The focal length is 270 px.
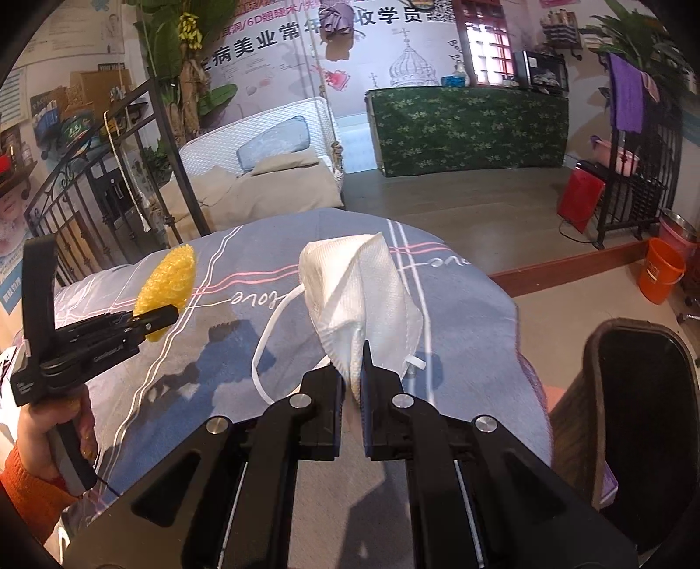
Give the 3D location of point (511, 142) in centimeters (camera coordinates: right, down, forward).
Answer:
(136.1, -122.6, 179.4)

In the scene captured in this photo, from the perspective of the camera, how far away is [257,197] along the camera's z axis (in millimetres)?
1271

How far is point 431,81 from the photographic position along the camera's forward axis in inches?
73.99

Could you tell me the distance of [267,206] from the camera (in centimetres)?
126.0

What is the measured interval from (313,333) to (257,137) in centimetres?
173.7

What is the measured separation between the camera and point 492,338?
20.5 centimetres

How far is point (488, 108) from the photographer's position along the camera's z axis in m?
1.650

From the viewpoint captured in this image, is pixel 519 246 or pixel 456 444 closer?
pixel 456 444

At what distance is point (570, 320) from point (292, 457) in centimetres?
123.8

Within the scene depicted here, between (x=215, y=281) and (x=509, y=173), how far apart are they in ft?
7.482

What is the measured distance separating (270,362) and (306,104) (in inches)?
69.75

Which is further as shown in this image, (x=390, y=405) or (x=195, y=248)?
(x=195, y=248)

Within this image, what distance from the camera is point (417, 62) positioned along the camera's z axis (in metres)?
1.770

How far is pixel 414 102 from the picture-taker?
5.534ft

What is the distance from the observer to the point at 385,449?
0.221 feet

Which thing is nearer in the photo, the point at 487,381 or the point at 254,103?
the point at 487,381

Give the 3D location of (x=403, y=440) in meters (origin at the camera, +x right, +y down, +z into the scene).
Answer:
(0.014, 0.045, 0.068)
